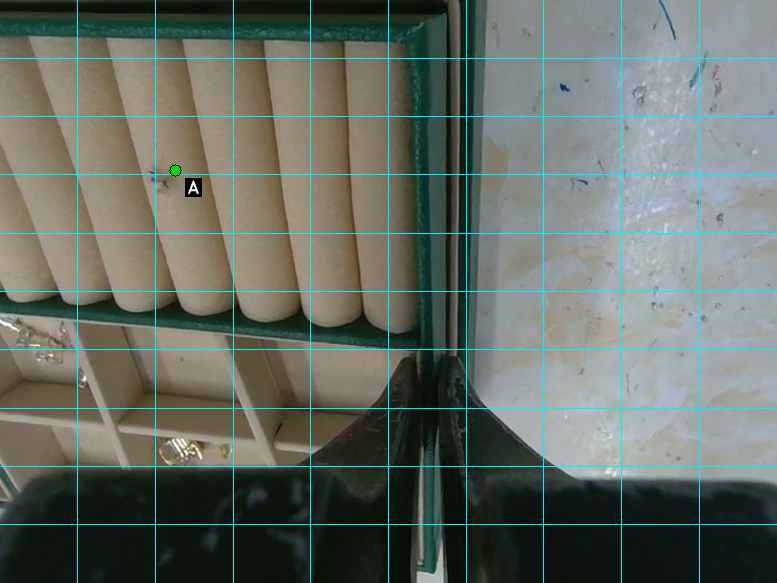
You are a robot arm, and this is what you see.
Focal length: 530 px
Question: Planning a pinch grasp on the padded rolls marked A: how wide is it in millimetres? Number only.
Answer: 13

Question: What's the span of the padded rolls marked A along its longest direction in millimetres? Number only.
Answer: 61

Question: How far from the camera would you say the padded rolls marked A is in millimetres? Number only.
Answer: 114

